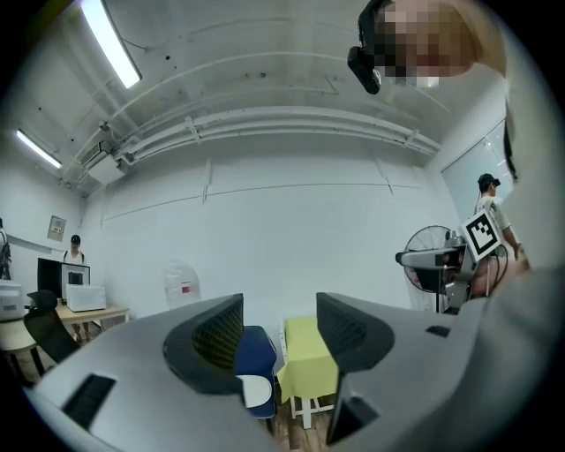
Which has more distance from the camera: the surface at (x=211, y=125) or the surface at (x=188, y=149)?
Checking the surface at (x=188, y=149) against the surface at (x=211, y=125), the farther from the camera turns out to be the surface at (x=188, y=149).

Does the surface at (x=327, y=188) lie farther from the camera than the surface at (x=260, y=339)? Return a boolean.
True

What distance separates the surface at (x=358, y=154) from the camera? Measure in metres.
Seen from the camera, the surface at (x=358, y=154) lies at a depth of 1.71m.

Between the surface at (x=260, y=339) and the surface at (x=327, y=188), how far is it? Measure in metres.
The distance separating the surface at (x=327, y=188) and the surface at (x=260, y=339) is roughly 1.64m.

